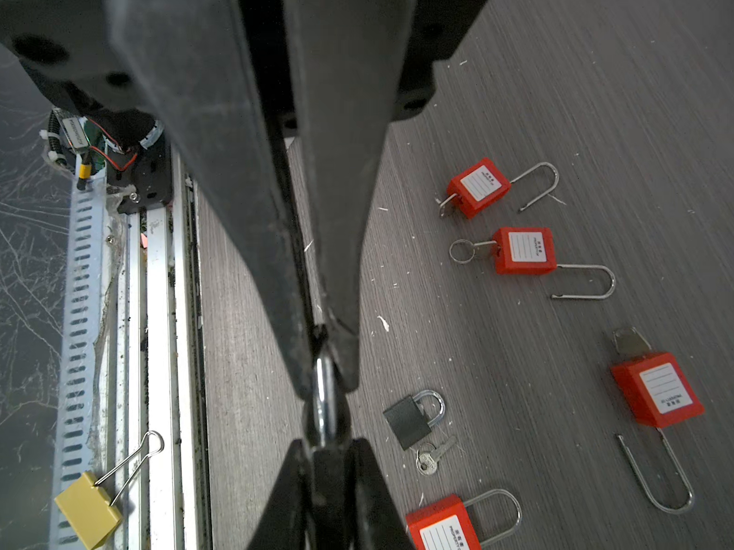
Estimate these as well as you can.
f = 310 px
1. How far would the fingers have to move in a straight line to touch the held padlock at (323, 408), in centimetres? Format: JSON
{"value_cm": 3.2}
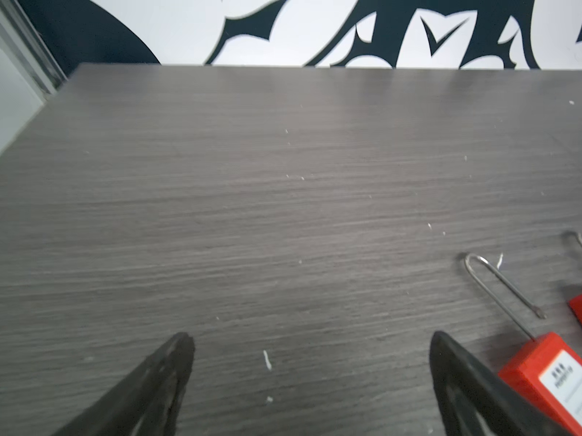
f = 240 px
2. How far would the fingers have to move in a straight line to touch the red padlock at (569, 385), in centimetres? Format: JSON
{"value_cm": 14.8}
